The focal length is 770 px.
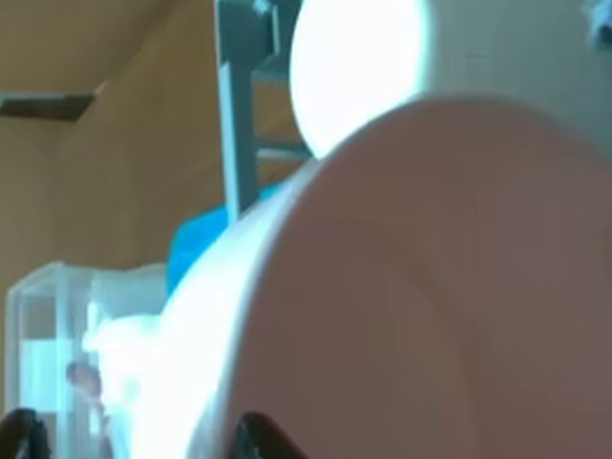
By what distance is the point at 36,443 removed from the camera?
84 millimetres

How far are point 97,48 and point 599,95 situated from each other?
68.2cm

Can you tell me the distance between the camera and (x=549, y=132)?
5.75 inches

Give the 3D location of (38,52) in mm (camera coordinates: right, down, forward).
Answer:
(-285, -189, 774)

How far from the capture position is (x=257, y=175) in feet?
0.96

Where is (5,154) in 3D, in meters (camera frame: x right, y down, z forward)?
(-0.458, -0.114, 1.107)

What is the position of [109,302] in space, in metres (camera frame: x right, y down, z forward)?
(-0.155, 0.058, 0.593)

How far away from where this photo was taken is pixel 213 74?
1.865 ft

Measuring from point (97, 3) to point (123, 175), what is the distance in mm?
190

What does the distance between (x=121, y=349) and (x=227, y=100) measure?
1.317 feet

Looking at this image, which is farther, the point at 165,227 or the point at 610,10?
the point at 165,227

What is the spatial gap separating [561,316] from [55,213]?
102.5cm

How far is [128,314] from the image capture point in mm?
643

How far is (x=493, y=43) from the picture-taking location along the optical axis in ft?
0.56

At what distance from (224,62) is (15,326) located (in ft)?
2.08

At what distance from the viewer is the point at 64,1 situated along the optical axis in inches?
25.27

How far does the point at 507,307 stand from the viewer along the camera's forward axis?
0.15m

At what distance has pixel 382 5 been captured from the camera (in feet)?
0.58
